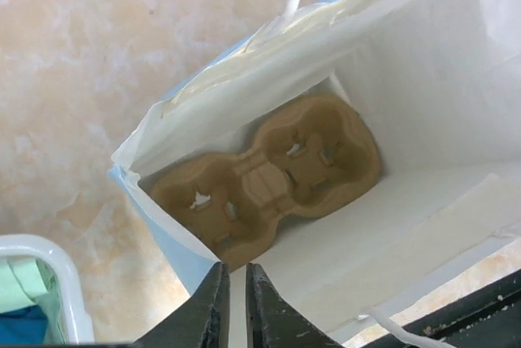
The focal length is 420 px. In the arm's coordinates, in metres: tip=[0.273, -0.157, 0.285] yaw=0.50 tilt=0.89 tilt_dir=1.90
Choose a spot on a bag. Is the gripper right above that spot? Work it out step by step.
Bag: at (476, 77)
Where the gripper would land: (181, 240)
Offset right in the picture ≈ 0.180 m
Offset up in the picture ≈ 0.112 m
Picture right, in the arm's axes = (cos(yaw), sin(yaw)) = (cos(0.50), sin(0.50)) = (0.878, 0.479)
Picture up, in the arm's axes = (-sin(yaw), cos(yaw)) = (-0.479, 0.878)
Move = offset right * picture right + offset up * picture up = 0.180 * (0.878, 0.479) + 0.112 * (-0.479, 0.878) = (0.104, 0.185) m
Goal = tip + move = (0.273, -0.157) + (0.104, 0.185) = (0.377, 0.028) m
Distance to move = sqrt(0.104^2 + 0.185^2) = 0.212 m
Lined up (within 0.02 m)? 0.212 >= 0.02, so no
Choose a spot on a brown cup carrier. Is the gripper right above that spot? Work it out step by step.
Brown cup carrier: at (308, 167)
Where the gripper would land: (181, 240)
Offset right in the picture ≈ 0.117 m
Offset up in the picture ≈ 0.070 m
Picture right, in the arm's axes = (cos(yaw), sin(yaw)) = (cos(0.50), sin(0.50)) = (0.878, 0.479)
Picture up, in the arm's axes = (-sin(yaw), cos(yaw)) = (-0.479, 0.878)
Move = offset right * picture right + offset up * picture up = 0.117 * (0.878, 0.479) + 0.070 * (-0.479, 0.878) = (0.069, 0.118) m
Goal = tip + move = (0.273, -0.157) + (0.069, 0.118) = (0.342, -0.039) m
Distance to move = sqrt(0.069^2 + 0.118^2) = 0.137 m
Lined up (within 0.02 m)? 0.137 >= 0.02, so no
